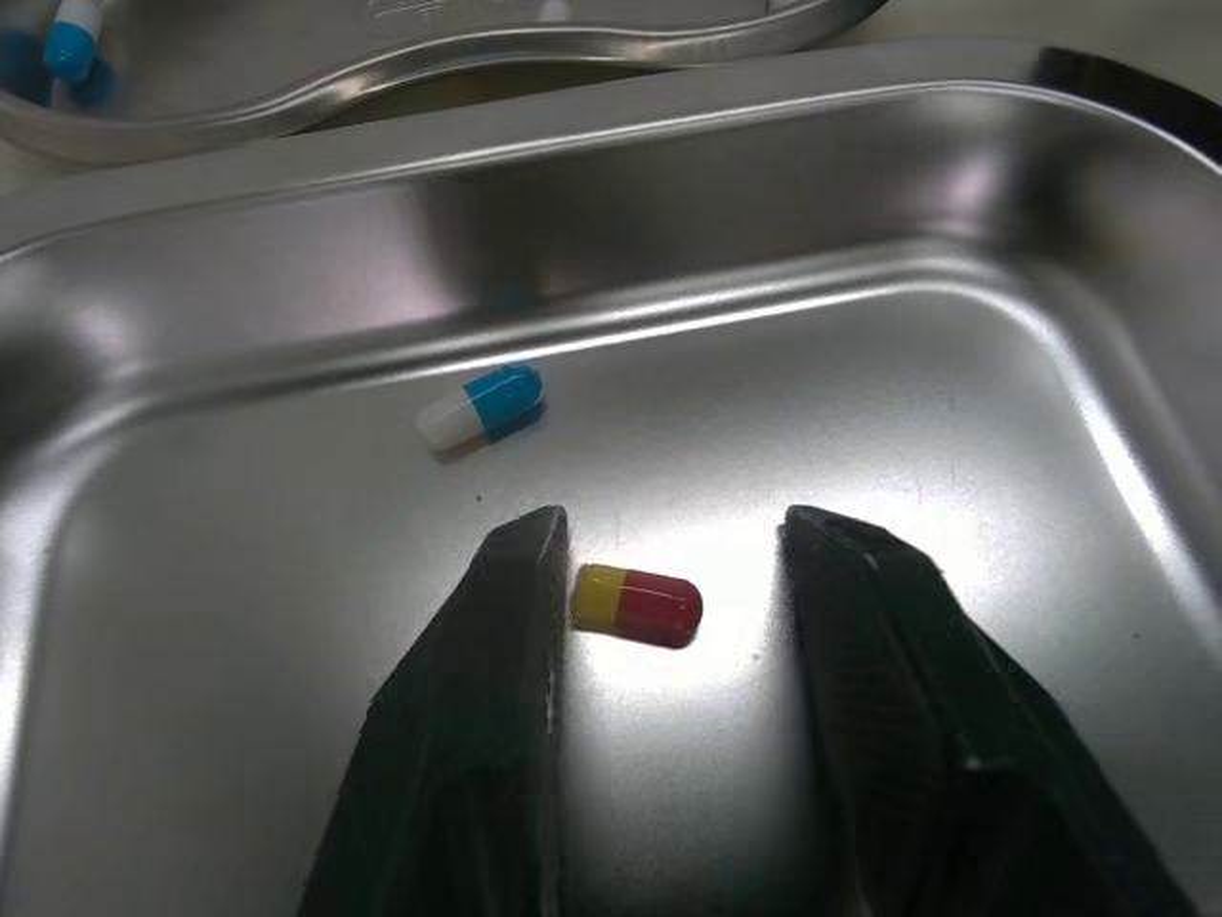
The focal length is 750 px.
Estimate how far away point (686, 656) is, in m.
0.099
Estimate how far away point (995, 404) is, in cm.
11.2
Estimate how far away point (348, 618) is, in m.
0.103
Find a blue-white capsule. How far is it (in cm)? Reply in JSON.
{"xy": [480, 404], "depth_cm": 10.8}
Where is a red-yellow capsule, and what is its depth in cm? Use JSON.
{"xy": [638, 604], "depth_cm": 9.8}
